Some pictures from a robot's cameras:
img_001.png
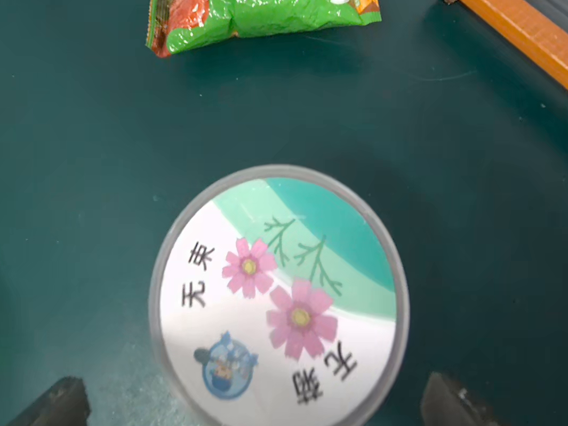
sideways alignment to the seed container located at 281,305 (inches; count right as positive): 0.4
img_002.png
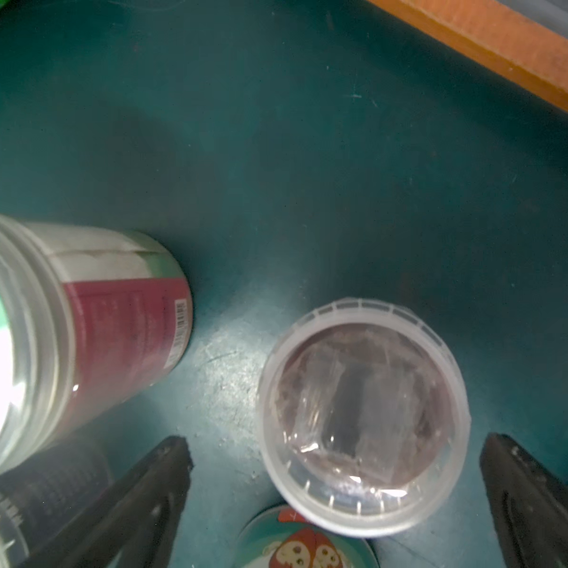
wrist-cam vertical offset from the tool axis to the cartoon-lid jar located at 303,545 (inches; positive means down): 3.0
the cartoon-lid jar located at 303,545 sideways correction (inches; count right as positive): -0.5
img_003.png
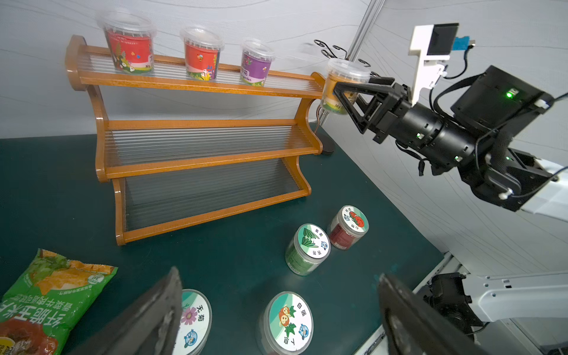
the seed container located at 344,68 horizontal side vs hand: right
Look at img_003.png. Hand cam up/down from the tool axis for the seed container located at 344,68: up
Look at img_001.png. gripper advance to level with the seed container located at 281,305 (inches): 1.0
